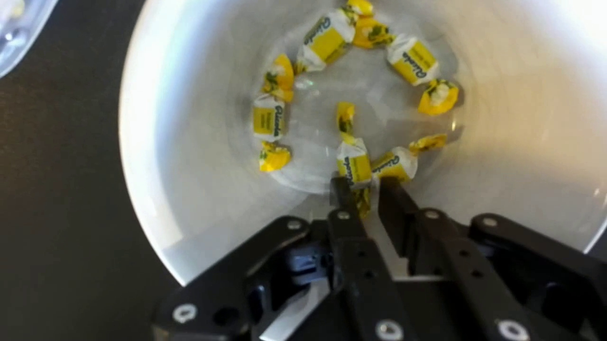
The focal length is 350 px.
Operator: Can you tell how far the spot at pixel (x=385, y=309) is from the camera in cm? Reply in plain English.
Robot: Approximately 7.4 cm.
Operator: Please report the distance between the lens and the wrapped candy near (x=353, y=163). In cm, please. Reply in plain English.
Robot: 16.5 cm or so.
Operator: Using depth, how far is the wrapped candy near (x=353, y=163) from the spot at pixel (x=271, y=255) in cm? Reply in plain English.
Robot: Roughly 7.5 cm in a straight line.
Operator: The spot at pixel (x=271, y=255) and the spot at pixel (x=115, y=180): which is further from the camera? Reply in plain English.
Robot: The spot at pixel (x=115, y=180), by depth.
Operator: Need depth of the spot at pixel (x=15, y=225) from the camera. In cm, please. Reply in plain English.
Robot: 20.1 cm or so.
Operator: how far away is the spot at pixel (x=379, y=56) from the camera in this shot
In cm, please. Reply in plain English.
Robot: 16.1 cm.
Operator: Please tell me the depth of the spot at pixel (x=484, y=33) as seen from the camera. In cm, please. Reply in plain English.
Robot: Depth: 14.5 cm.
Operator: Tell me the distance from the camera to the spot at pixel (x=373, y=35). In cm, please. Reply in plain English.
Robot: The camera is 15.2 cm from the spot at pixel (x=373, y=35).
